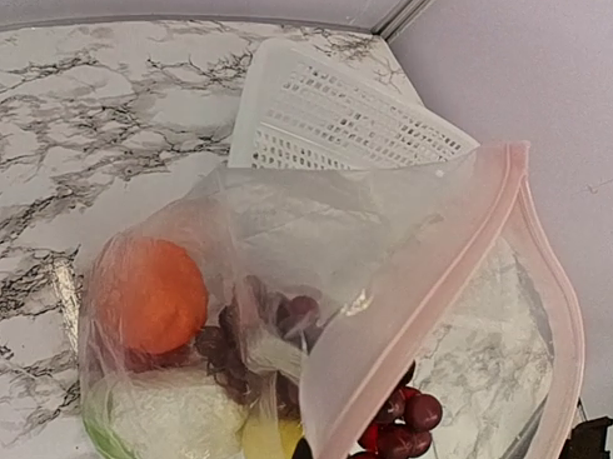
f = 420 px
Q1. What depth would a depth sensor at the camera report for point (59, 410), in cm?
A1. 26.8

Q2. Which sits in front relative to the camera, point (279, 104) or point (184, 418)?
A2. point (184, 418)

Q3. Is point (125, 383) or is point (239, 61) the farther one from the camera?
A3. point (239, 61)

